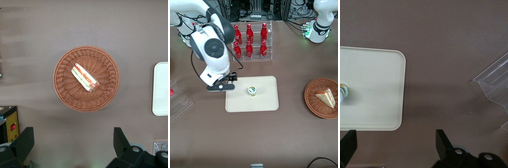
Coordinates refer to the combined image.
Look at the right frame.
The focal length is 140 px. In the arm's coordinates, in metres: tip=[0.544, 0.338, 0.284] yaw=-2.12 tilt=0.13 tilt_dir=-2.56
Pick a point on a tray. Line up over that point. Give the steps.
Tray: at (375, 70)
Spot straight below the gripper: (392, 84)
Offset right in the image ≈ -0.049 m
Offset up in the image ≈ 0.049 m
Image right, in the arm's axes = (cos(yaw), sin(yaw)) = (cos(-2.12), sin(-2.12)) = (-0.522, -0.853)
Image up, in the arm's axes = (-sin(yaw), cos(yaw)) = (0.853, -0.522)
Move = offset right × image right + offset up × image up = -0.049 × (-0.522, -0.853) + 0.049 × (0.853, -0.522) = (0.067, 0.016) m
New position = tip + move = (0.544, 0.338) + (0.067, 0.016) = (0.611, 0.354) m
Length of the move = √(0.067² + 0.016²) = 0.069 m
Lined up before moving (within 0.02 m)? 0.069 ≥ 0.02, so no
